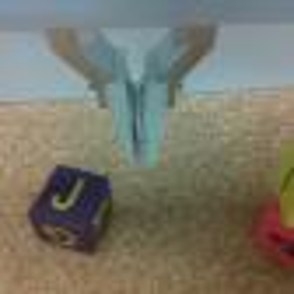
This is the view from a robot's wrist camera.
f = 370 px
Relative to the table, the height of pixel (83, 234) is 26 millimetres.
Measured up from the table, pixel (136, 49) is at 32 millimetres.
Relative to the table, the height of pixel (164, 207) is 0 millimetres.
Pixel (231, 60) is 25 millimetres above the table.
